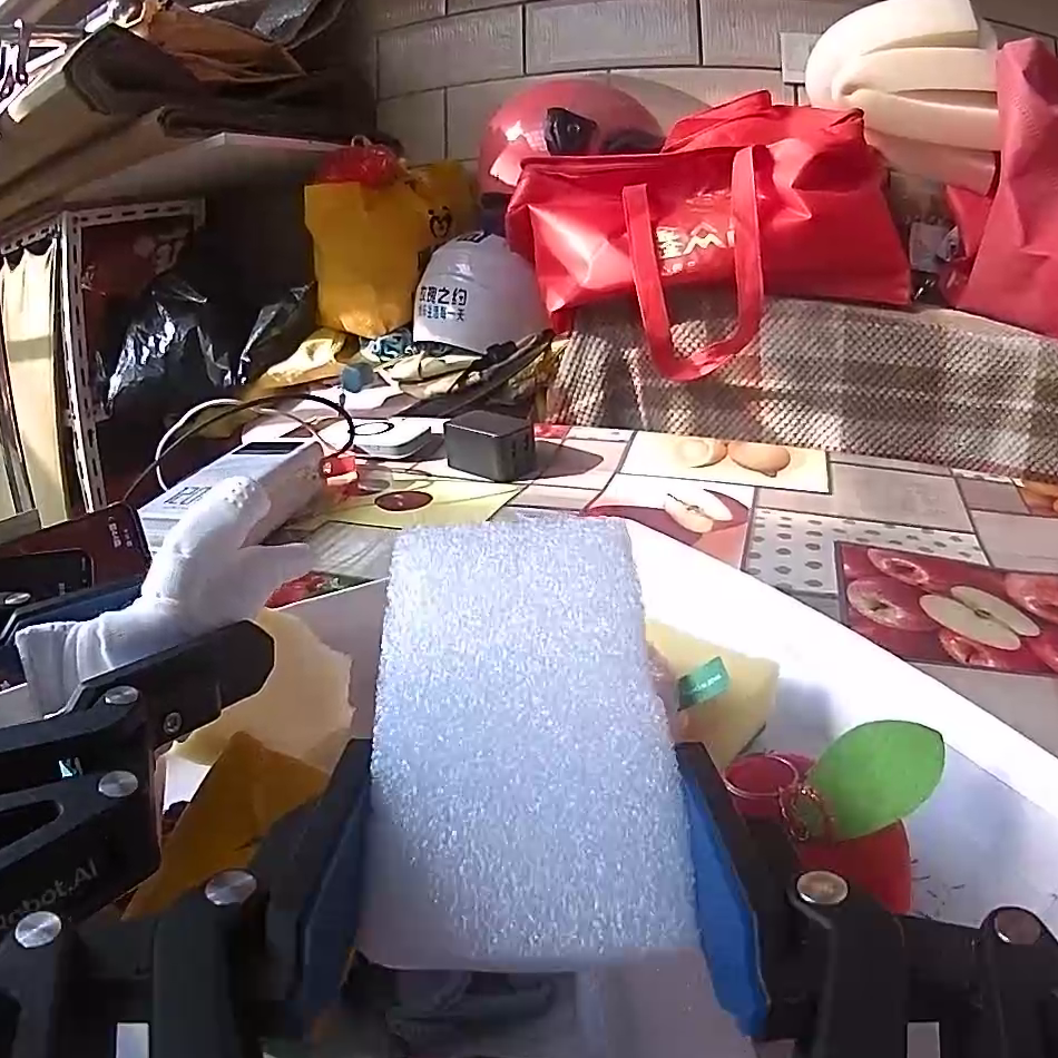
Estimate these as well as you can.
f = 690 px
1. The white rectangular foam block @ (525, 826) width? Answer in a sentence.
The real width of the white rectangular foam block @ (525, 826) is roughly 52 mm.
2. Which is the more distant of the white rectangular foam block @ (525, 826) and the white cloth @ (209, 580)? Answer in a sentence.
From the camera's viewpoint, the farther of the white rectangular foam block @ (525, 826) and the white cloth @ (209, 580) is the white cloth.
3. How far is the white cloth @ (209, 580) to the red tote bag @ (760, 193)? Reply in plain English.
Straight-line distance, the white cloth @ (209, 580) to the red tote bag @ (760, 193): 574 mm.
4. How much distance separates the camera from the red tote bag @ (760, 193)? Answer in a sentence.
Relative to the camera, the red tote bag @ (760, 193) sits at a depth of 510 mm.
